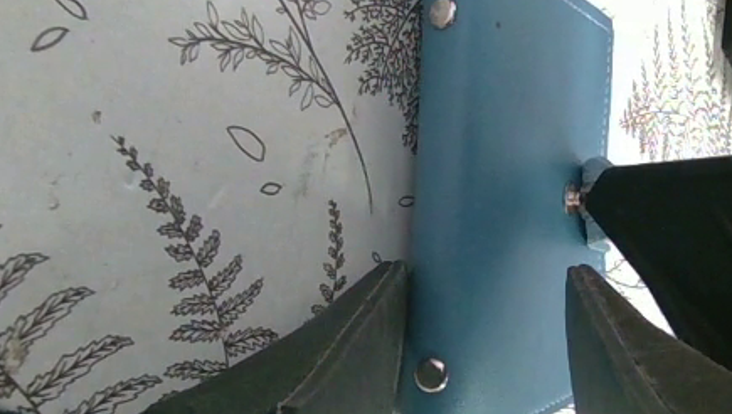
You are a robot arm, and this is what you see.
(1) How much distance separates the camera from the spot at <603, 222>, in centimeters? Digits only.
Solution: 16.6
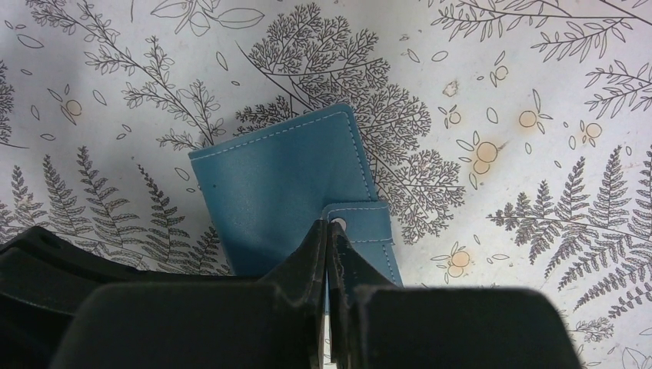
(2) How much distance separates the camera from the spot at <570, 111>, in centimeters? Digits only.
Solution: 15.8
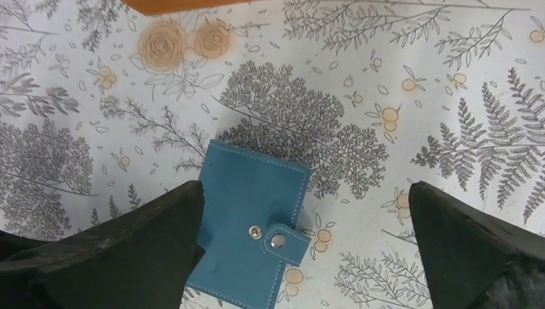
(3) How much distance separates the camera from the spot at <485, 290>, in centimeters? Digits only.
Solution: 8.3
